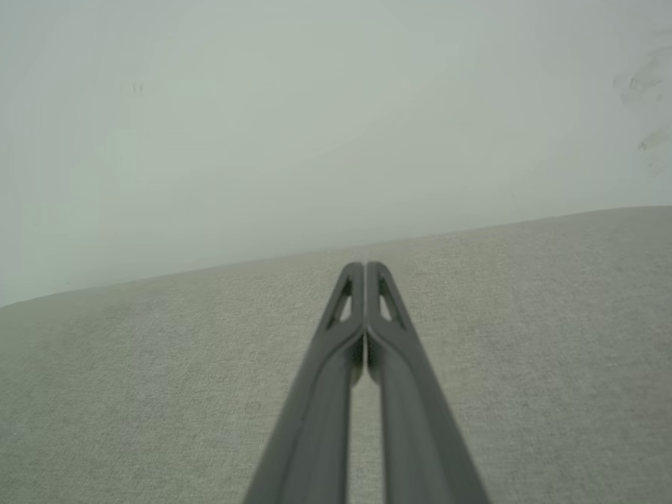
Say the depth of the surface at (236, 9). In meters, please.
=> 0.511 meters
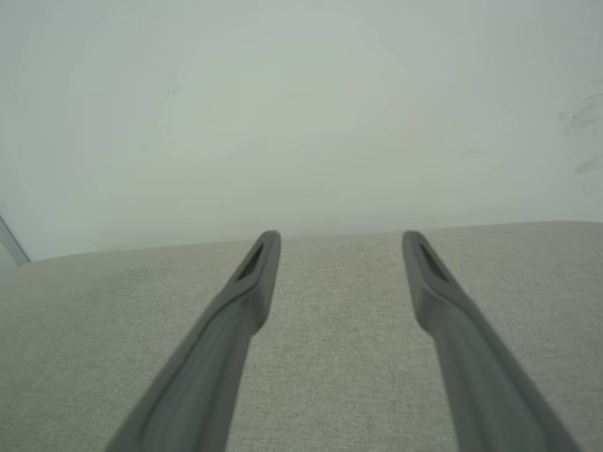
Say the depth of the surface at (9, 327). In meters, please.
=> 0.406 meters
